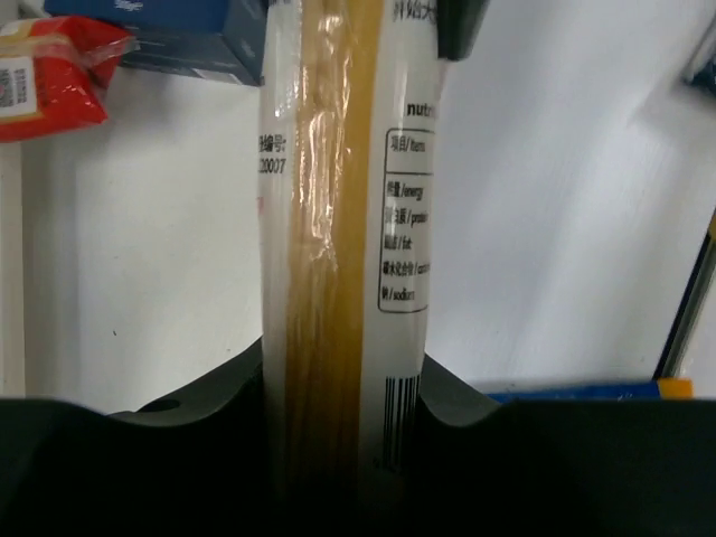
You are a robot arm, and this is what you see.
shallower of pixel (x=539, y=222) and pixel (x=276, y=109): Pixel (x=276, y=109)
the packet @ (x=337, y=224) depth from viewpoint: 0.073 meters
pixel (x=225, y=376) distance to camera: 0.092 meters
nearest to cam (pixel (x=653, y=216)|pixel (x=389, y=251)): Pixel (x=389, y=251)
